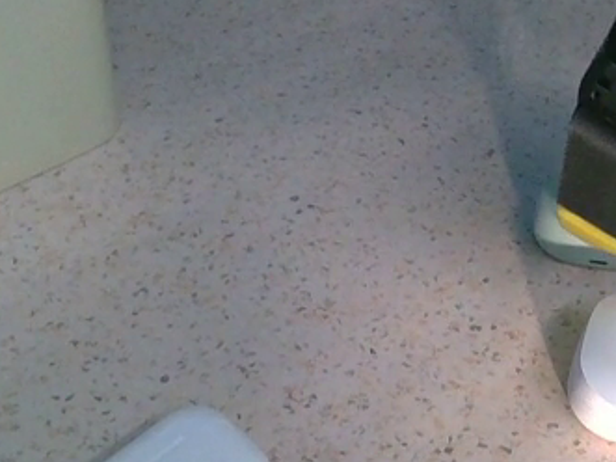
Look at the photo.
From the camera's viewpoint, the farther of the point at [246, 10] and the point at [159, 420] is the point at [246, 10].
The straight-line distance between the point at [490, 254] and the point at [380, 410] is 9.9 cm.
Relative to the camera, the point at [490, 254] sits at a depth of 32.1 cm.
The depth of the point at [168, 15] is 45.8 cm.
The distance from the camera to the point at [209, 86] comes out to 40.6 cm.
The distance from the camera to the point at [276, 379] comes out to 27.0 cm.
